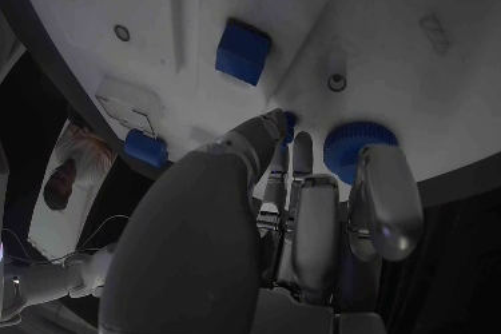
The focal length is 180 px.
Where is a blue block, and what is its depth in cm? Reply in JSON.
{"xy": [242, 52], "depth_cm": 7.0}
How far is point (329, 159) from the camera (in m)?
0.13
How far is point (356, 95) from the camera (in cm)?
8.6
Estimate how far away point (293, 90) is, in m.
0.10
